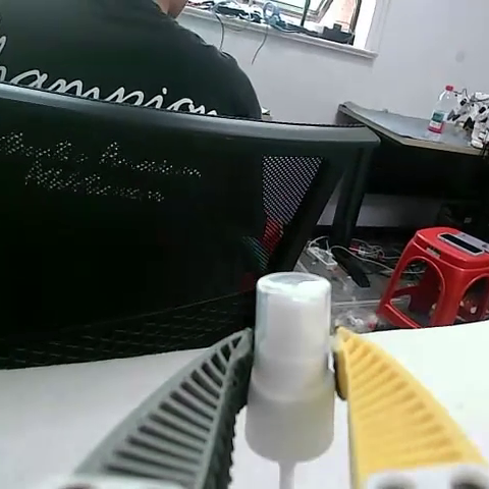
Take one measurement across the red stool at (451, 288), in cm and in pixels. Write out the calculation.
Physical size ≈ 37.1 cm
Endpoints: (397, 265), (488, 305)
Apparent size = √((488 - 397)² + (305 - 265)²) = 99 px
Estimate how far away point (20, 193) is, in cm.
36.0
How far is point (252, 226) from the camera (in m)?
0.508
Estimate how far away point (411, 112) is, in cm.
224.5
